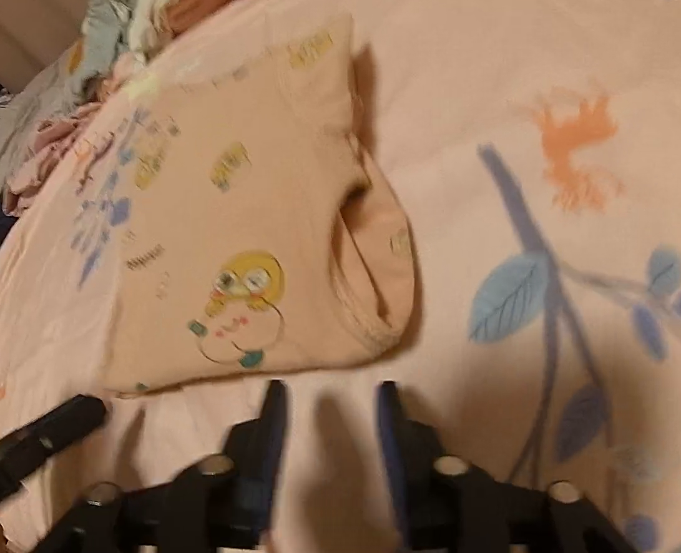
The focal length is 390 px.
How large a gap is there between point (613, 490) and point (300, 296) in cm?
12.9

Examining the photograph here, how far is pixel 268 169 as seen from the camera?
16.3 centimetres

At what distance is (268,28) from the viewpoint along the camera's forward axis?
13.75 inches

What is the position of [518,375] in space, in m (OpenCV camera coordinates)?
(0.059, 0.032, 0.114)

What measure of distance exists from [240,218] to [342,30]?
134 mm

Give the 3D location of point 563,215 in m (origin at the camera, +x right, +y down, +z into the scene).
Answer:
(0.087, -0.025, 0.129)

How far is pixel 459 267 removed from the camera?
0.466 ft

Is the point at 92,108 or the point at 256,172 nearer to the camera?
the point at 256,172

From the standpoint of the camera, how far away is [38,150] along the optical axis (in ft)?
1.77

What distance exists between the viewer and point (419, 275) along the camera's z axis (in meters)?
0.15

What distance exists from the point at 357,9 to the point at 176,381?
328 millimetres

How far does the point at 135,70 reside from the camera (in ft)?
1.66

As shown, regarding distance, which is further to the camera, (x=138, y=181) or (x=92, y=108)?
(x=92, y=108)

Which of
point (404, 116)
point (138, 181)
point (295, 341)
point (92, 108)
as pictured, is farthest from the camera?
point (92, 108)

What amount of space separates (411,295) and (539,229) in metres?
0.06

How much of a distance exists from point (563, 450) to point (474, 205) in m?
0.10

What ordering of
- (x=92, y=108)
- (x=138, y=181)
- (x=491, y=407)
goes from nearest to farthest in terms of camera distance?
1. (x=491, y=407)
2. (x=138, y=181)
3. (x=92, y=108)

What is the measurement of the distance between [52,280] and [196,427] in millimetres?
303

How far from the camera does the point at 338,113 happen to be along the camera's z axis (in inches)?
6.48

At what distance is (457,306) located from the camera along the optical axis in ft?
0.45

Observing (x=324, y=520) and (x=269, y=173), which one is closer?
(x=324, y=520)

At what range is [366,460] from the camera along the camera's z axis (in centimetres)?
12.5

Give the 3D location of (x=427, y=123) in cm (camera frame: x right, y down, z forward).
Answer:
(4.5, -7.9, 18.3)
